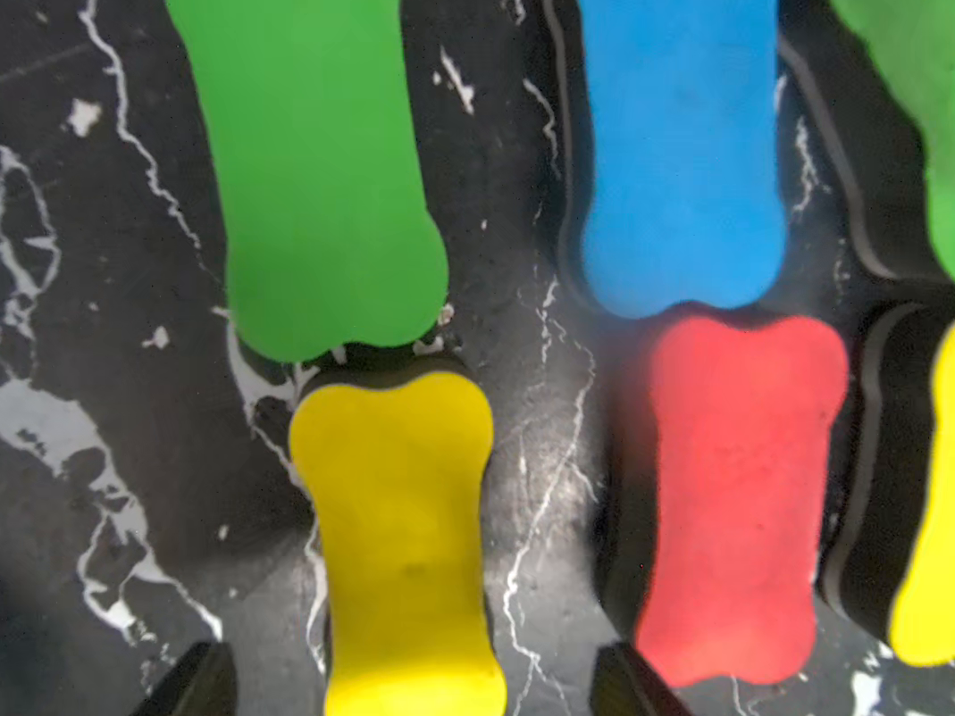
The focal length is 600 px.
The true width of the red eraser at pixel (x=749, y=391) is 0.034 meters.
The maximum extent of the red eraser at pixel (x=749, y=391) is roughly 0.067 meters.
From the viewpoint of this photo, the separate yellow eraser at pixel (x=391, y=447) is 0.111 meters away.
